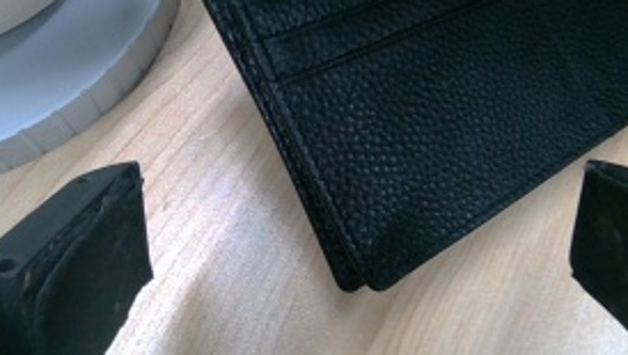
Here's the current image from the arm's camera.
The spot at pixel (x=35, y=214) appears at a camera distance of 2.9 in.
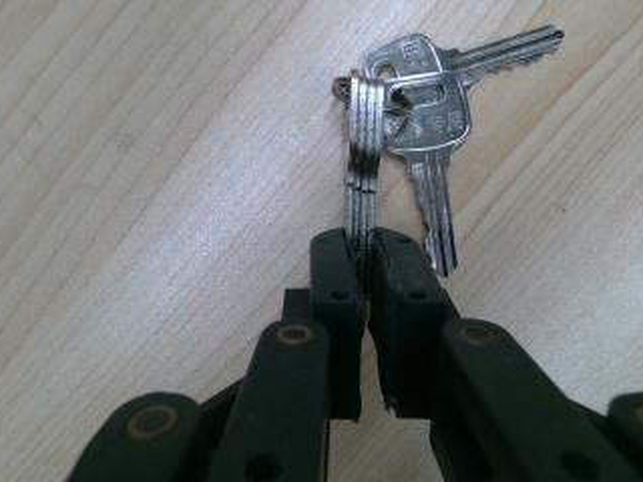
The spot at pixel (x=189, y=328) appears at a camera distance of 4.6 in.
